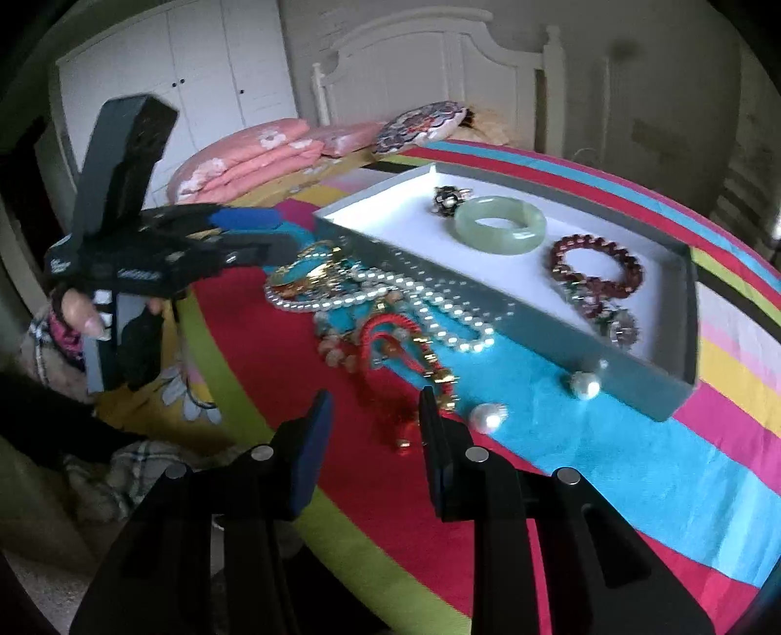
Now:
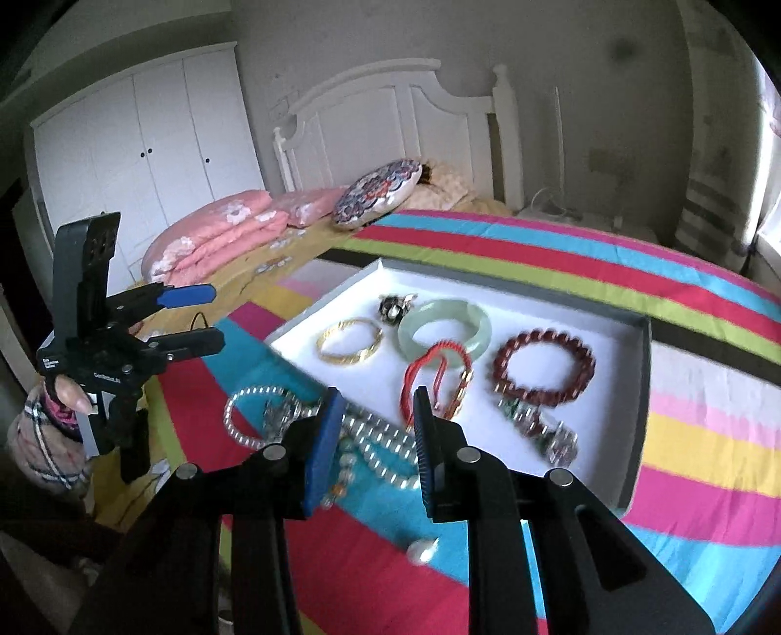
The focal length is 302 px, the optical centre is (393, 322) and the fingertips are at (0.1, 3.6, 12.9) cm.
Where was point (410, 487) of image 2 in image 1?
[471, 351]
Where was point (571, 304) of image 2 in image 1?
[622, 224]
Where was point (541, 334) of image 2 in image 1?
[592, 239]
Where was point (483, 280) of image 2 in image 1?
[537, 190]
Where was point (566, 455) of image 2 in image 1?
[627, 337]
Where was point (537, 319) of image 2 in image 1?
[587, 231]
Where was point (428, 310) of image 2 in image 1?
[484, 204]
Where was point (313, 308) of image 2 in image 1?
[365, 193]
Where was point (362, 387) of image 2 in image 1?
[421, 251]
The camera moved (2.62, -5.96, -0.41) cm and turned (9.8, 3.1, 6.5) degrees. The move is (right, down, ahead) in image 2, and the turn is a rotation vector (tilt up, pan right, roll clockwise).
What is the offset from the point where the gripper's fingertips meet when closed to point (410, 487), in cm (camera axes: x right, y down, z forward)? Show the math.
In image 1: (471, 351)
Lens distortion: too large to triangulate
Depth by eye ≈ 15.8 cm
Right of the camera ≈ 1.0 cm
Down from the camera ≈ 9.6 cm
From the fingertips = (right, down, depth) - fingertips = (1.0, 9.6, 15.8) - (0.1, 3.6, 12.9) = (0.9, 6.0, 2.9) cm
Between the fingers? no
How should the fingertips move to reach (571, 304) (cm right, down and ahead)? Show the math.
In image 1: (622, 224)
Lens distortion: too large to triangulate
Depth by eye ≈ 22.9 cm
Right of the camera ≈ 15.5 cm
Down from the camera ≈ -1.6 cm
From the fingertips = (right, down, depth) - fingertips = (15.5, -1.6, 22.9) - (0.1, 3.6, 12.9) = (15.4, -5.2, 10.0) cm
Between the fingers? no
